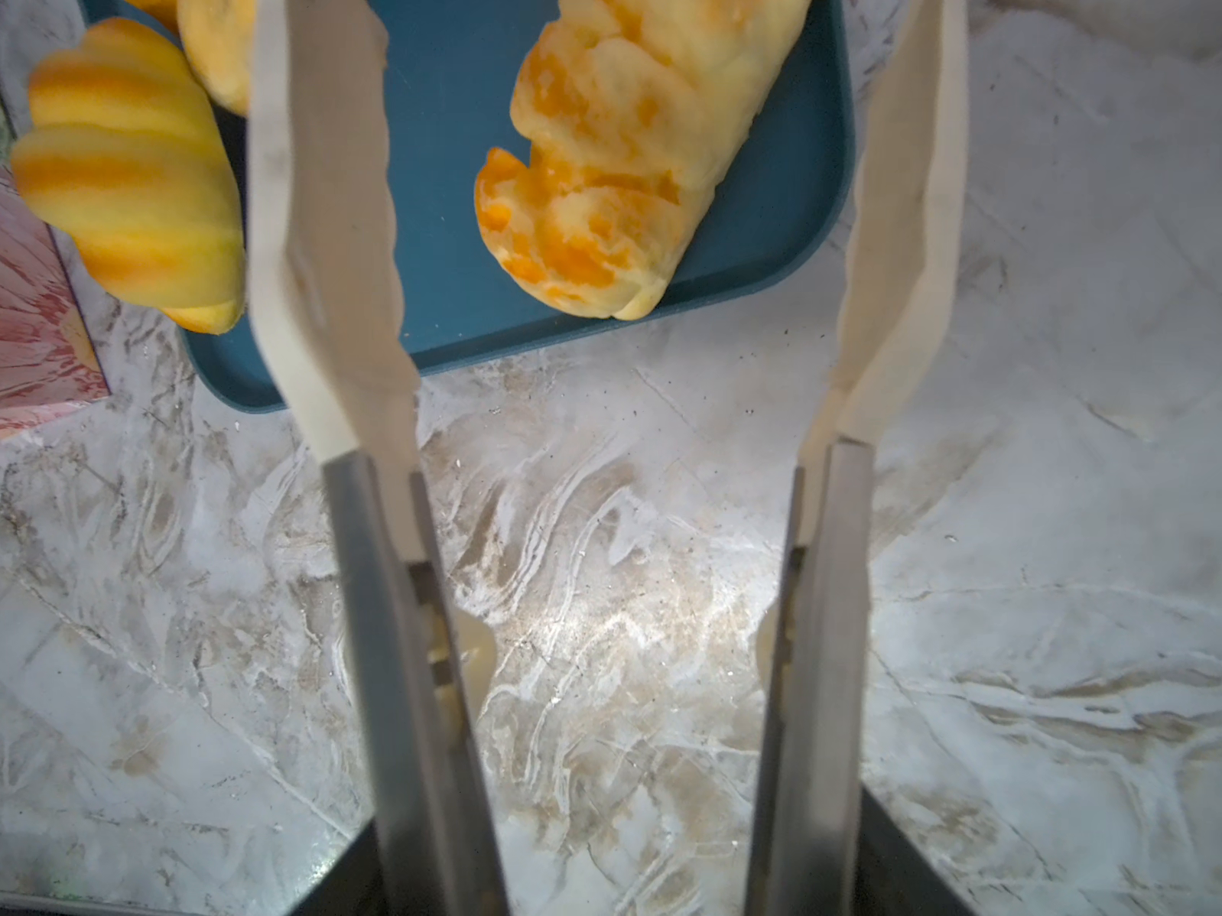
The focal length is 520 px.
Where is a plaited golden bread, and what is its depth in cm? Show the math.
Pixel: (643, 76)
Edges: (521, 69), (723, 175)
Apparent size = √((723 - 521)² + (175 - 69)²) = 228 px
Actual size ≈ 5.7 cm
Distance from the camera = focal length × actual size / apparent size = 520 × 5.7 / 228 = 13.0 cm
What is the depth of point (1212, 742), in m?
0.161
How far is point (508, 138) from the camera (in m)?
0.178
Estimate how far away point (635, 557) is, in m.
0.200
